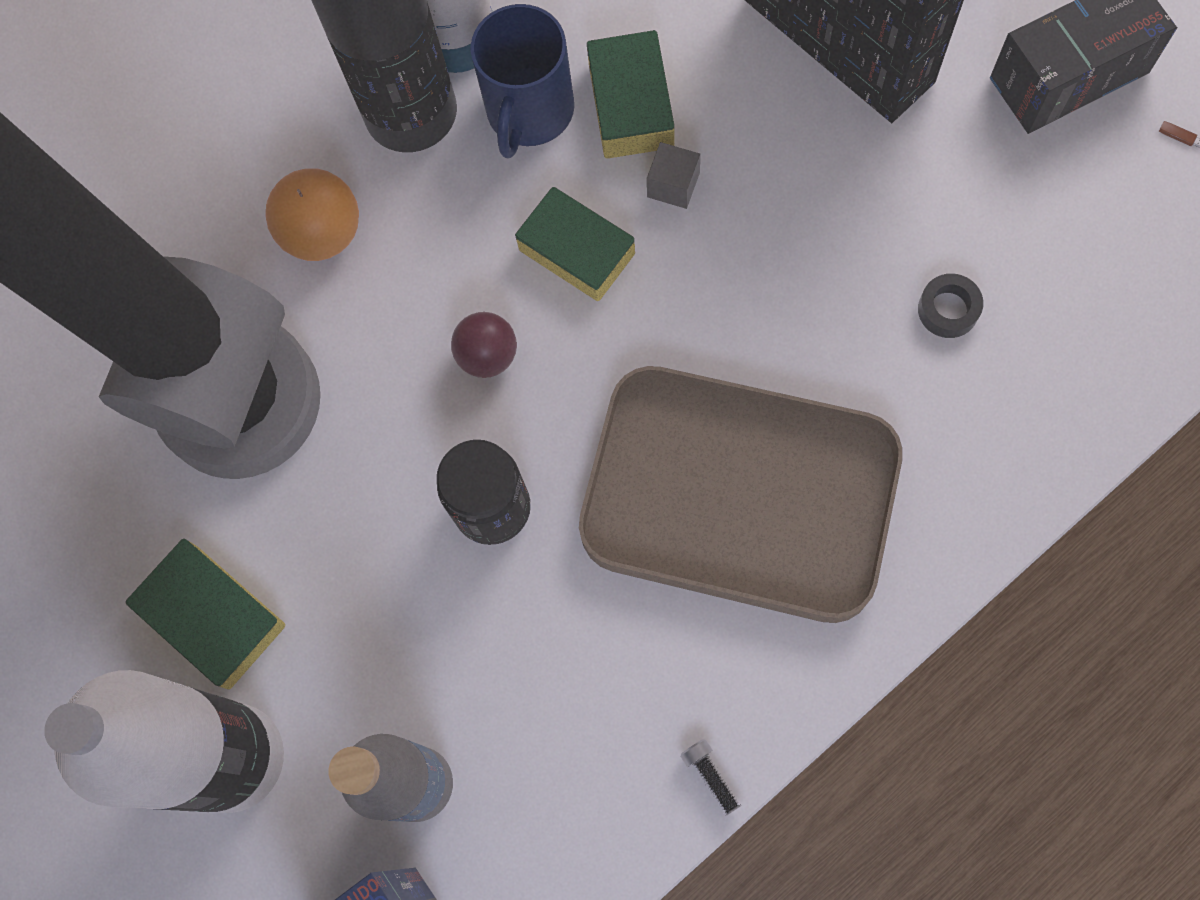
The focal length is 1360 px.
Input: The box at column 1078, row 56 or the point at column 750, row 870, farther from camera?
Output: I think the point at column 750, row 870.
Input: Is the sponge at column 205, row 614 less than 200 centimeters out from the lens?
Output: Yes
Input: How far does the sponge at column 205, row 614 sit from the point at column 857, row 355?
Output: My estimate is 59.3 centimeters.
Input: Tell me: the point at column 244, row 578 or the bottle at column 163, row 746, which is nearer the camera?
Output: The bottle at column 163, row 746, it seems.
Input: Need to know the nearer one: the point at column 633, row 256 or the point at column 39, row 229.
Output: Going with the point at column 39, row 229.
Input: depth from camera for the point at column 857, row 355
Output: The point at column 857, row 355 sits about 118.4 centimeters away.
Input: Guess how far the point at column 516, row 359 is from the lens.
Output: That's 119.9 centimeters.
